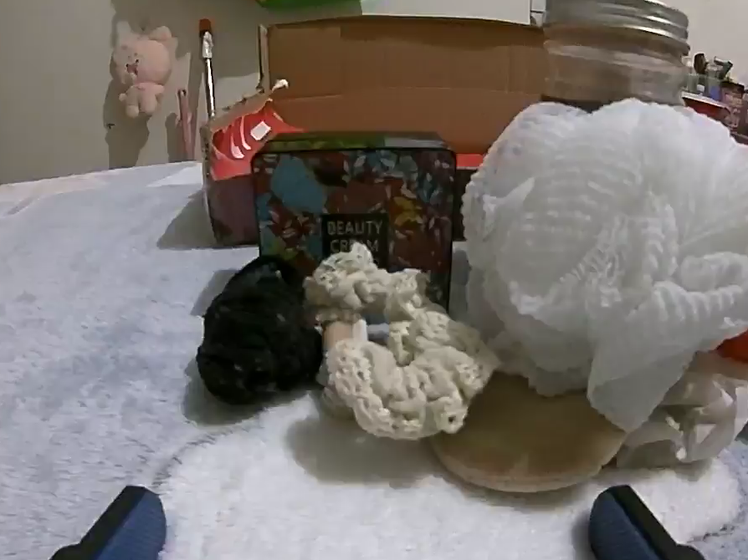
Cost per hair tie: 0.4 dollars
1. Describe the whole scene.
Several small personal items, including scrunchies, a bath puff and a patterned tin, are grouped on a soft, pale blue and white cover. Behind them are an open cardboard box and a jar, and a pink plush toy hangs against a pale wall. Two dark gripper tips poke in at the bottom corners.
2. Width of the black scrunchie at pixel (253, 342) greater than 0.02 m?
Yep
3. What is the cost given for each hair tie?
0.4 dollars
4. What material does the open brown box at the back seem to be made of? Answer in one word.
Cardboard
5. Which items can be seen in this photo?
There is a patterned tin, a black scrunchie, a cream scrunchie, a white mesh bath puff, a round tan pad, a lidded jar, an open box and a small pink plush toy.
